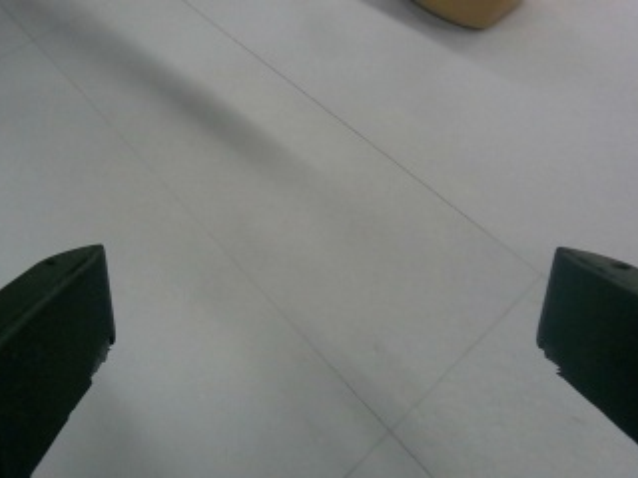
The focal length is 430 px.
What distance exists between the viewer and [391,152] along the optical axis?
22.1 cm

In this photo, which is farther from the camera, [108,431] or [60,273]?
[108,431]

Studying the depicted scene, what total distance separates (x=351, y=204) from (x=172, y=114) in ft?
0.368

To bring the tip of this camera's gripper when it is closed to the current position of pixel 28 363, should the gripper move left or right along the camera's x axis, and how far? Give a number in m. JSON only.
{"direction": "left", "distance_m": 0.044}

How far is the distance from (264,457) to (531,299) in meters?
0.124

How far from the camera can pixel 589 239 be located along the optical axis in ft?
0.652

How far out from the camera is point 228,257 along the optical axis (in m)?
0.192

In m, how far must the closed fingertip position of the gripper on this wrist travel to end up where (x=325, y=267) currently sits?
0.078

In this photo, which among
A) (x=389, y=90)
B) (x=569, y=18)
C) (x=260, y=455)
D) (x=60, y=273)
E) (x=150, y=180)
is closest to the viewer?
(x=60, y=273)

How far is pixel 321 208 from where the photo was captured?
20.5 centimetres

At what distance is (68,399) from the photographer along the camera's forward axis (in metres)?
0.073

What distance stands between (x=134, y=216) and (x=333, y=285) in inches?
3.97

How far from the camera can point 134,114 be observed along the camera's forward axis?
23.2cm

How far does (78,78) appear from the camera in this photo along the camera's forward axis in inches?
9.63

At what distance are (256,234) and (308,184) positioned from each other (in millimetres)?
36

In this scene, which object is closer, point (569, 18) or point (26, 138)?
point (26, 138)

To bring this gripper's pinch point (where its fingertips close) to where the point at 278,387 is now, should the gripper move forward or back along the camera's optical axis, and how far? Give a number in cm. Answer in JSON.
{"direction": "forward", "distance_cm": 5.4}

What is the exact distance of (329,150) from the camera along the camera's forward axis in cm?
22.1

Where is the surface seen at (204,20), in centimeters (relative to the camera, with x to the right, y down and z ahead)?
(-7.3, -13.9, 27.0)

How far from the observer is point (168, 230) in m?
0.198

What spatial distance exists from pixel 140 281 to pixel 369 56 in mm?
179

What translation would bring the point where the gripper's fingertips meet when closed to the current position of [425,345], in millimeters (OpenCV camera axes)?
(42, 34, 63)

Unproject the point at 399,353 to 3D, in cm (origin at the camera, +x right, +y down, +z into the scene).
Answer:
(3.1, 4.5, 17.4)

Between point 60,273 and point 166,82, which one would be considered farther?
point 166,82

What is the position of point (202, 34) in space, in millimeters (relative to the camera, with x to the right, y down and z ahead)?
(-73, -127, 264)

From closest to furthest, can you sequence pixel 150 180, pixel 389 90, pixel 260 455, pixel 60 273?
pixel 60 273 < pixel 260 455 < pixel 150 180 < pixel 389 90

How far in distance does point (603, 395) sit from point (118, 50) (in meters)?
0.287
